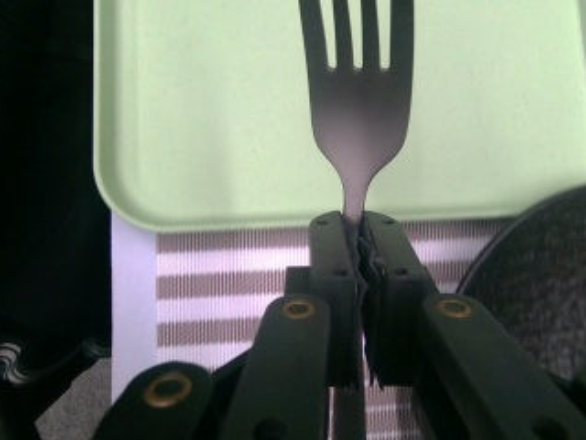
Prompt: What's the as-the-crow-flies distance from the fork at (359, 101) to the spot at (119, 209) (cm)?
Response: I get 13.5 cm.

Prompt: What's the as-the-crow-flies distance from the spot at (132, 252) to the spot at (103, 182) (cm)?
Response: I get 3.6 cm.

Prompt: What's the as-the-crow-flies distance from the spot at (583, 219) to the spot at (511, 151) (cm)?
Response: I get 4.9 cm.

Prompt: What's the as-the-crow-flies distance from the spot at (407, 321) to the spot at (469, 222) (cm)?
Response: I get 14.8 cm.

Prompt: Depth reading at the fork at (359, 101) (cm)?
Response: Somewhere near 10.3 cm.

